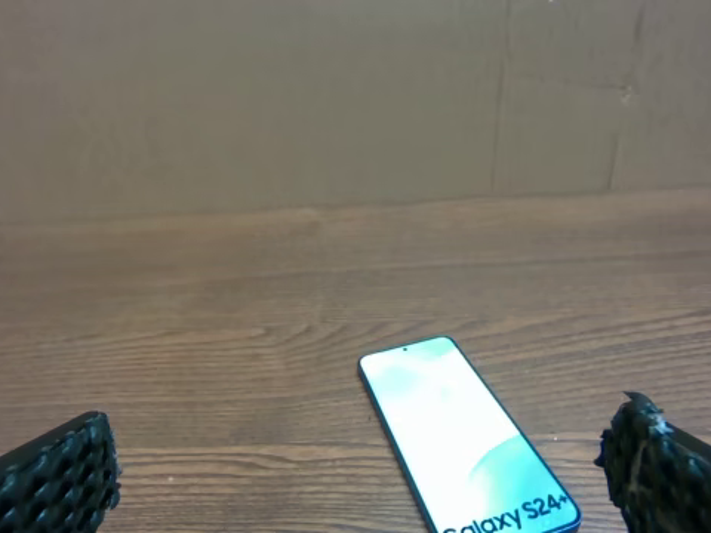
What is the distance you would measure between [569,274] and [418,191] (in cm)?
22.8

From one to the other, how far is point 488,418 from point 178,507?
0.617 ft

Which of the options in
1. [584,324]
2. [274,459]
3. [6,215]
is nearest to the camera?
[274,459]

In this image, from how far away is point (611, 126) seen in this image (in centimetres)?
57.4

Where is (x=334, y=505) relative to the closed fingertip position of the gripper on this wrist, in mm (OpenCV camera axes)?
(-9, 97, 167)

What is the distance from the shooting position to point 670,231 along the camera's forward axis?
50.6cm

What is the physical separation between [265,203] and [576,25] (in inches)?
16.18

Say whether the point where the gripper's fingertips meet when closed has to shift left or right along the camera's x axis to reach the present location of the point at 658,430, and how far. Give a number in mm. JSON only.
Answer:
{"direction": "right", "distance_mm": 54}

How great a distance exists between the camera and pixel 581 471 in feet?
0.894

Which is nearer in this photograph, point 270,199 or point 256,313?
point 256,313

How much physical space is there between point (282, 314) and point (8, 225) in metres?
0.465

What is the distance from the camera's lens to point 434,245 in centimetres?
51.2

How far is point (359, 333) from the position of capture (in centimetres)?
39.2

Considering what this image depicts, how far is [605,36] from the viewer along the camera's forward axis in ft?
1.732

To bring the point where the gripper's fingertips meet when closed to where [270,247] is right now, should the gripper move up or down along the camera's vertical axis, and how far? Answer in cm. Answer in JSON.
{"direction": "up", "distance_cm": 5.4}

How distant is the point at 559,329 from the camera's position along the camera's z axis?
0.380m

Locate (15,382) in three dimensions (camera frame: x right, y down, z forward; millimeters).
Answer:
(-263, 90, 365)

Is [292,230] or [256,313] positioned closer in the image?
[256,313]

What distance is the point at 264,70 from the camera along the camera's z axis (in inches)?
21.43

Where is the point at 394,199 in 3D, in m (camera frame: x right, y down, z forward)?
(0.050, -0.086, 0.618)

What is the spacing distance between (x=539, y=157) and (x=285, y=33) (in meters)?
0.333

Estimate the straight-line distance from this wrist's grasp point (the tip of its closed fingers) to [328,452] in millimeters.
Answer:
215

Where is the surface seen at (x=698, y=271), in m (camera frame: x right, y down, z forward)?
(0.312, 0.005, 0.439)

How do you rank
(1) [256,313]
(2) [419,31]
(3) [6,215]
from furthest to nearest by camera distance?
1. (3) [6,215]
2. (2) [419,31]
3. (1) [256,313]

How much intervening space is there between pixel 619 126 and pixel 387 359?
43.6 cm

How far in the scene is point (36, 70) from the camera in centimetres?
54.4

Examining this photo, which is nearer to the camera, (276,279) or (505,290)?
(505,290)
